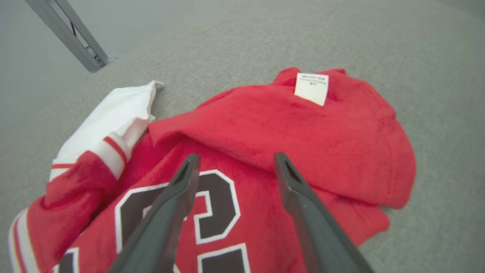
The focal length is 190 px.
**What's the straight distance from the white label at (312, 82) over to the garment at (342, 139), in cm? Roughly is fine.**
5

**Is the white label at (312, 82)'s width under 6 centimeters? (Y/N)**
Y

